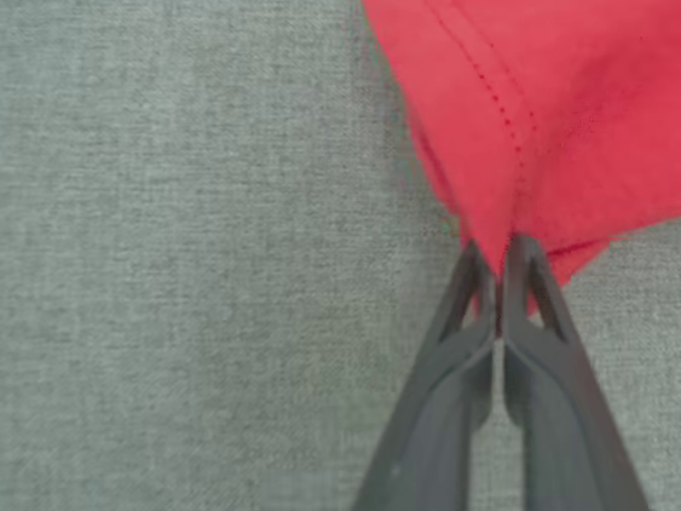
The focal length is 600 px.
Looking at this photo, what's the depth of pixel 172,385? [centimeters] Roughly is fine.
13 centimeters.
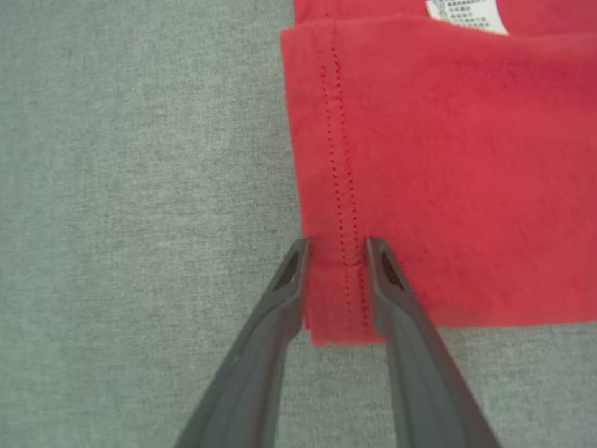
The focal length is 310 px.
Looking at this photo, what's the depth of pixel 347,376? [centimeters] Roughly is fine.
10 centimeters.
